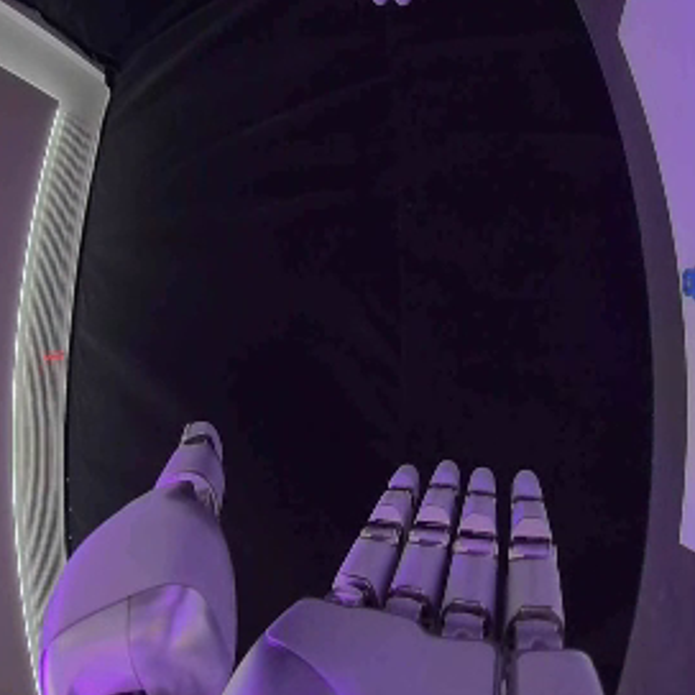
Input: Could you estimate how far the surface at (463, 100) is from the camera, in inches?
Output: about 25.4 in
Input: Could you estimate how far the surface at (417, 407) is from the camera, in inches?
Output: about 24.5 in
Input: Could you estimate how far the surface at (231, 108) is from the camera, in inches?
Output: about 35.2 in
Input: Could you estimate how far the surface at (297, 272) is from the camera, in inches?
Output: about 29.5 in
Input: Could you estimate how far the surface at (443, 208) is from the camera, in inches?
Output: about 25.2 in
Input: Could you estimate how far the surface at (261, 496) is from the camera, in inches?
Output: about 28.6 in
